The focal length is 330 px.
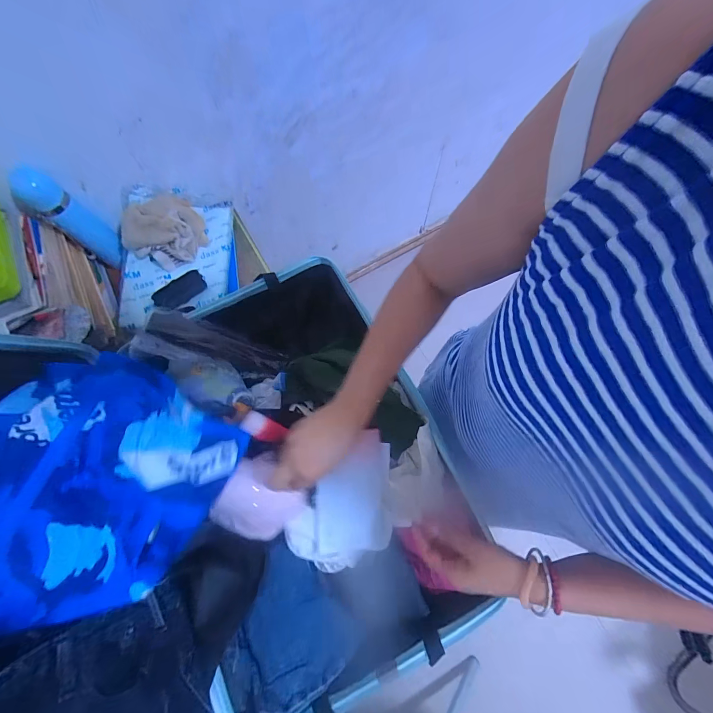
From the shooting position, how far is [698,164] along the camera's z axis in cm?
13.8

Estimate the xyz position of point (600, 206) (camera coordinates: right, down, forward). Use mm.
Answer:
(126, -78, 170)

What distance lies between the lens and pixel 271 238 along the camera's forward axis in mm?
1110

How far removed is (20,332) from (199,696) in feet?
2.045

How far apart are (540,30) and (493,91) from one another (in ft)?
0.563

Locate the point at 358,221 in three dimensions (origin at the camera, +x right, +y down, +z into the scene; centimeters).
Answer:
(0.7, -52.4, 127.8)

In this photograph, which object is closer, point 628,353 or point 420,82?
point 628,353

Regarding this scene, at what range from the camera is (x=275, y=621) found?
48.9 centimetres

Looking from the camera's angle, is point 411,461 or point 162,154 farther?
point 162,154

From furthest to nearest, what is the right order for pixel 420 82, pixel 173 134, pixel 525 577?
pixel 420 82
pixel 173 134
pixel 525 577

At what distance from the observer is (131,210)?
0.691 metres

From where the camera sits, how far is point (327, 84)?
72.3cm

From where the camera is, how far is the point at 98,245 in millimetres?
734

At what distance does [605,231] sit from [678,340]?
64 mm

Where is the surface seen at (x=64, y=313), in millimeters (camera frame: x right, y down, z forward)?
(-520, -77, 585)

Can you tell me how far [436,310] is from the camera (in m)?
0.405

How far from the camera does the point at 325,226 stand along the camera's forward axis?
1.208 metres

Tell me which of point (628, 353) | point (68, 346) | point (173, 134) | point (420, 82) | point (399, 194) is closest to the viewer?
point (628, 353)

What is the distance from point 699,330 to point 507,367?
0.112m

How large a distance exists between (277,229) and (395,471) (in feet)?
2.908

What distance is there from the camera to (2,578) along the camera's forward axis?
319mm

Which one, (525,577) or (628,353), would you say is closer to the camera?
(628,353)

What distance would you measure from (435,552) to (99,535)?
41.3cm
